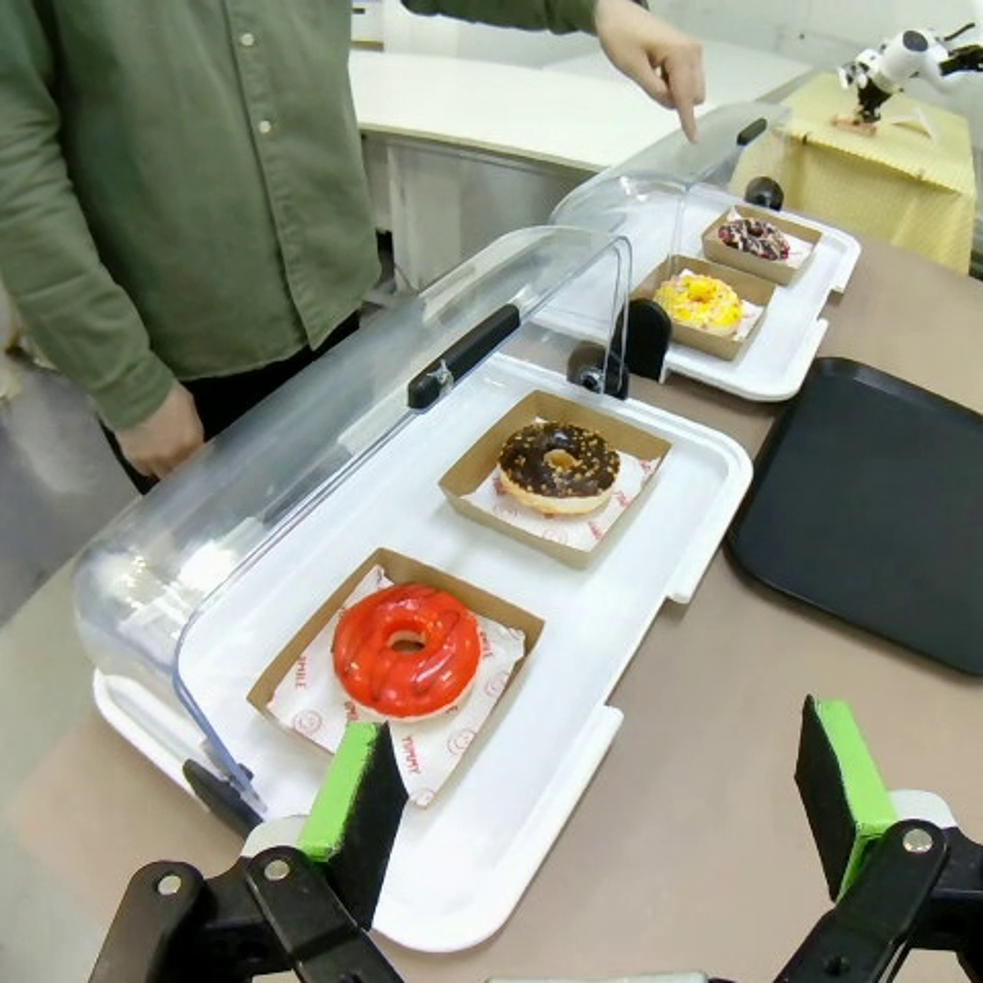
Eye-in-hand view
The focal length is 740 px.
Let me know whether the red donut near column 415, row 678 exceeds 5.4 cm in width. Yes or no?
Yes.
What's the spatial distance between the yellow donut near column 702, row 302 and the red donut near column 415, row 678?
~525 mm.
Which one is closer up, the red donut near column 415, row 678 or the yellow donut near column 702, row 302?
The red donut.
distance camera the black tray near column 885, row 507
~599 mm.
